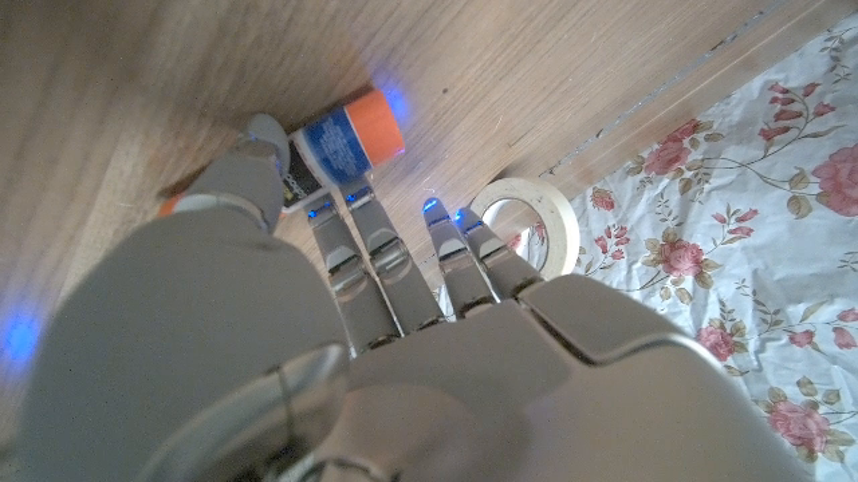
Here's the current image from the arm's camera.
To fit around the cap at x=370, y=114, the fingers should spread 0.016m.
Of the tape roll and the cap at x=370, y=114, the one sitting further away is the tape roll.
